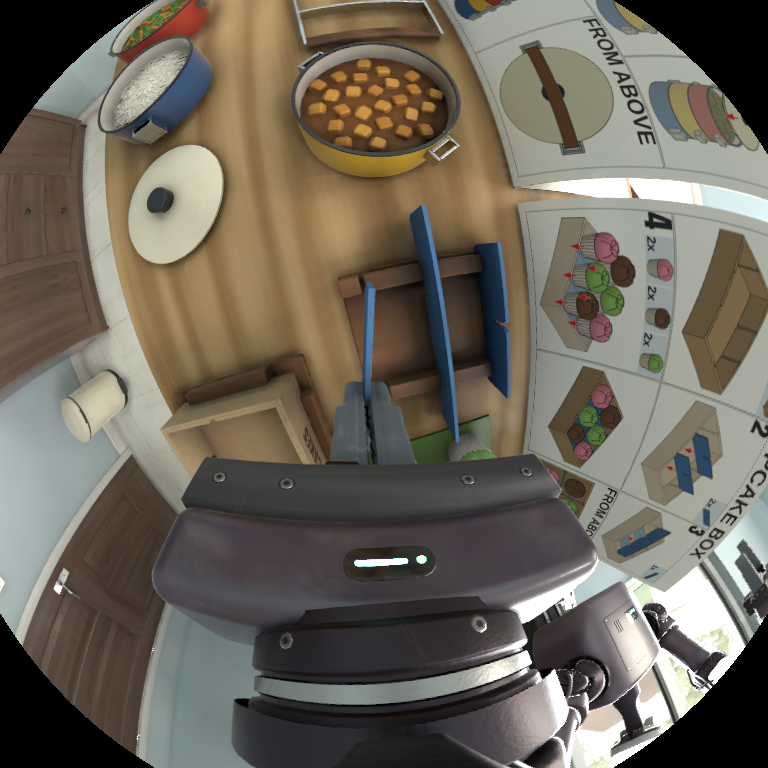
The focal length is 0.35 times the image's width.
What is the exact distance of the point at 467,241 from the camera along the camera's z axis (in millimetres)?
202

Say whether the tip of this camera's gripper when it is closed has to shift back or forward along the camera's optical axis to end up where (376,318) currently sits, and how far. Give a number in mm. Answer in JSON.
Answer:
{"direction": "forward", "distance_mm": 56}

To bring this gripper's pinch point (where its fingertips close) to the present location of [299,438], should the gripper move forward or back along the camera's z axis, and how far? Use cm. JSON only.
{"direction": "forward", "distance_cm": 4.3}

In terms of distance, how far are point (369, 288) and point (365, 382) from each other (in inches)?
1.81

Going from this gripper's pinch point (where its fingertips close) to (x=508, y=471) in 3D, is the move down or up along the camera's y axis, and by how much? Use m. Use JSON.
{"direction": "down", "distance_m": 0.020}

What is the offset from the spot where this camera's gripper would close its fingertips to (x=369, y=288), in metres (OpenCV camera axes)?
(0.005, -0.050, -0.049)

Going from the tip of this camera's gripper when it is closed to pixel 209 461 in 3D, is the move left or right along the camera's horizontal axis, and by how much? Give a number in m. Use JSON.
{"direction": "left", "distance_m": 0.042}

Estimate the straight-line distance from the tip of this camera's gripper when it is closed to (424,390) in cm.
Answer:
8.8

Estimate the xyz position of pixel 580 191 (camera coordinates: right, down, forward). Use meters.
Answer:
(0.205, -0.201, 0.176)

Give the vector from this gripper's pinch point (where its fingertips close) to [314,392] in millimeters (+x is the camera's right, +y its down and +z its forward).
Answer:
(-53, 0, 78)

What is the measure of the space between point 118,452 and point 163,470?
0.34 m

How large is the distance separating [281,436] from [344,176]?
0.805 feet

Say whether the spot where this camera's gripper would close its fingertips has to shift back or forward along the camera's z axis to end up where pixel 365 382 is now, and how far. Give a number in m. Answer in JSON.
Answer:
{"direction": "back", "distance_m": 0.029}

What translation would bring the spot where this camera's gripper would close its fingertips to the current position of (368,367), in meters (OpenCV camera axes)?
(0.004, -0.015, -0.033)

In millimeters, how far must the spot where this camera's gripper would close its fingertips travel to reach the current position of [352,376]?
86

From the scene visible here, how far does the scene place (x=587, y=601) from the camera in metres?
0.32

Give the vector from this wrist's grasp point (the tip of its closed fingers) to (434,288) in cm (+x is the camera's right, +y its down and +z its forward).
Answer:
(4.7, -7.4, 1.5)

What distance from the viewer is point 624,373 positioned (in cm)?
16.7

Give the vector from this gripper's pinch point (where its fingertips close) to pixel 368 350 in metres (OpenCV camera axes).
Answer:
(0.004, -0.023, -0.036)

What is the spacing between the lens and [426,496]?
66mm
